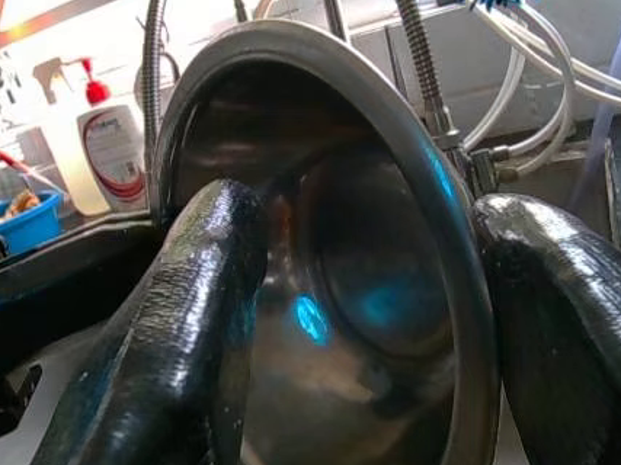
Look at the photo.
Please report the distance between the lens and pixel (368, 18).
~51 cm
How far is pixel (87, 288) from me, looking through this camera?
~15 cm
depth from camera for pixel (550, 343)
~7 cm
Check which of pixel (66, 278) and pixel (508, 308) is farther from the camera.
Pixel (66, 278)
Tell me if pixel (285, 204) is nearer to the camera than 29 cm. Return a boolean.
True
